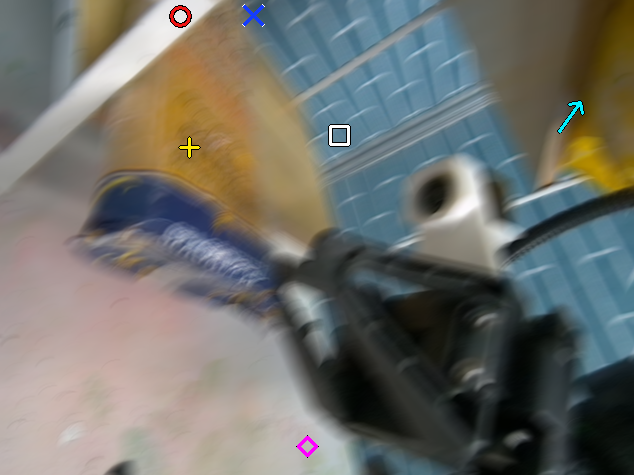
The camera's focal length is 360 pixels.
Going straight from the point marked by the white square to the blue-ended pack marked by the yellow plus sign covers 678mm.
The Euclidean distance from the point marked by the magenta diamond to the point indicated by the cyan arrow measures 467mm.
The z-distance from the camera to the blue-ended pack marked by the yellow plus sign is 127mm.
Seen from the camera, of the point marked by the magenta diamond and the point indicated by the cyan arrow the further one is the point marked by the magenta diamond.
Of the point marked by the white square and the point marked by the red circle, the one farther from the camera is the point marked by the white square.
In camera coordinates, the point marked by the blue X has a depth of 492mm.
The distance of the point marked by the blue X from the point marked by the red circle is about 433mm.
